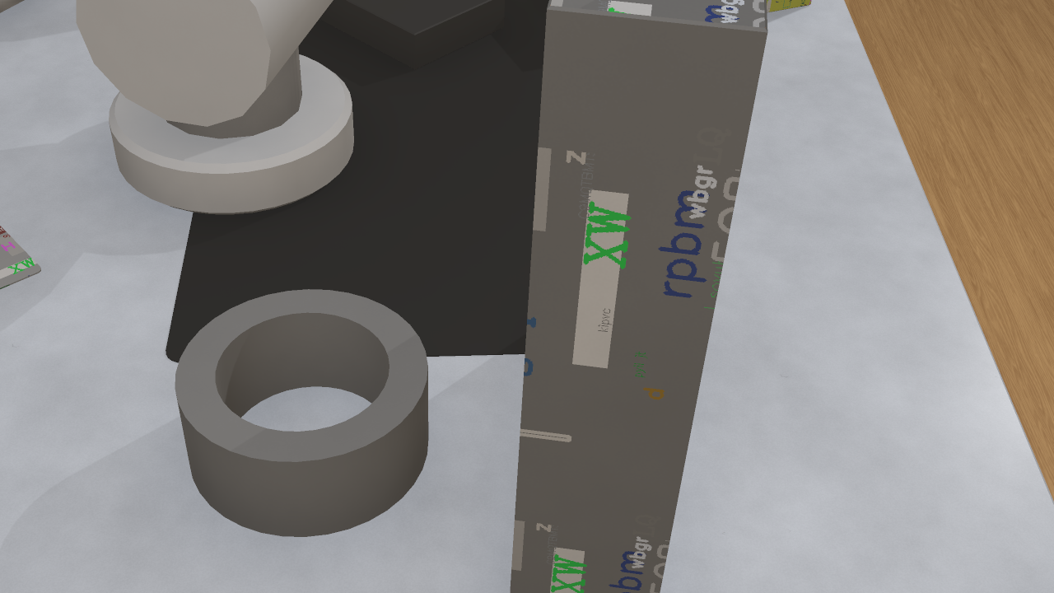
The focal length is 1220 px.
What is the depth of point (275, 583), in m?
0.511
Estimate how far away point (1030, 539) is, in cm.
54.9
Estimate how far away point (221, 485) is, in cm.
52.2
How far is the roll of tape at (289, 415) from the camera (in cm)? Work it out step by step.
Physical span ≈ 10.4 cm
Endpoints: (184, 436), (427, 389)
Apparent span = sqrt((427 - 184)^2 + (436 - 389)^2) = 248 px
Distance = focal length * physical span / apparent span = 1220 * 10.4 / 248 = 51.2 cm
